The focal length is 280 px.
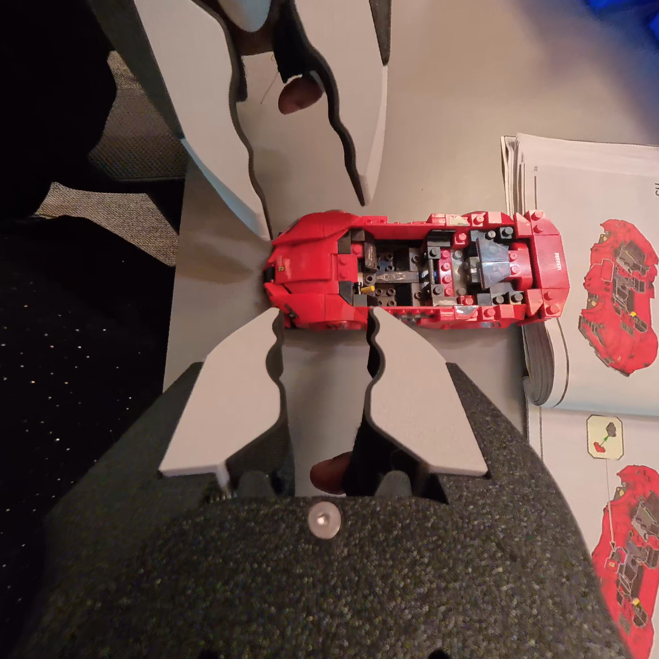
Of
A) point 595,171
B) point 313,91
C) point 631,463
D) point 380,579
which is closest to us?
point 380,579

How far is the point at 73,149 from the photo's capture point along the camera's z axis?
22.0 cm

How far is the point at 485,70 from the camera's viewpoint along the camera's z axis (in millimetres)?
215

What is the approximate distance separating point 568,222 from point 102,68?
0.346 meters

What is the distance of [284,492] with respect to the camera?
0.159 meters

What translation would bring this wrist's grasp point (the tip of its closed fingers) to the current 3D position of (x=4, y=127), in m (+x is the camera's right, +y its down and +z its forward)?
(-0.206, -0.120, 0.032)

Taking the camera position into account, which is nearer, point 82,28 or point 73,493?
point 73,493

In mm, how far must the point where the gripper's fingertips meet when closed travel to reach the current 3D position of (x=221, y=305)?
74

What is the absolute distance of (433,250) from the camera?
0.167 metres

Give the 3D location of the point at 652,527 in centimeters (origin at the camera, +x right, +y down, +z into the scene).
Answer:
(19.0, 11.6, 16.3)

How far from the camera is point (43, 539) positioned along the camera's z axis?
0.146 m

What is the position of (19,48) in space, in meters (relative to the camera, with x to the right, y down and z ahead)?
(-0.177, -0.160, 0.158)

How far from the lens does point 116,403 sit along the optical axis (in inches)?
6.39

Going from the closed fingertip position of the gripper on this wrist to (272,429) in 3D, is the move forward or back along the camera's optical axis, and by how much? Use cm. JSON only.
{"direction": "back", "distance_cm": 7.4}

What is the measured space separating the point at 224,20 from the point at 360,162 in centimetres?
8.0

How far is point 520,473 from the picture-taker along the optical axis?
6.2 centimetres

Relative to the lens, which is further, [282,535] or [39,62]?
[39,62]

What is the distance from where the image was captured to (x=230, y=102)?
0.111 metres

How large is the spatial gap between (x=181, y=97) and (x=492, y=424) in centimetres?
15.6

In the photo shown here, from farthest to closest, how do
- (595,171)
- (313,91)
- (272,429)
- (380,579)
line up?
(595,171), (313,91), (272,429), (380,579)

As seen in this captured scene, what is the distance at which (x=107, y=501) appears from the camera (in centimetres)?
5.6

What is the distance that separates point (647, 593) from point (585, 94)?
13.30 inches

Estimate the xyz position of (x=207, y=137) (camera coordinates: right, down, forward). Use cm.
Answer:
(-5.1, -8.0, 11.6)

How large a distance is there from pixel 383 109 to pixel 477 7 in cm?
21.4

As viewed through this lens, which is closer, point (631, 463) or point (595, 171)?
point (631, 463)

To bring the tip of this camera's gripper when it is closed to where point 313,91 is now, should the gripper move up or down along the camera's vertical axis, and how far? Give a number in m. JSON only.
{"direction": "up", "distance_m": 0.115}

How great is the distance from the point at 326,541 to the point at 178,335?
0.158 metres
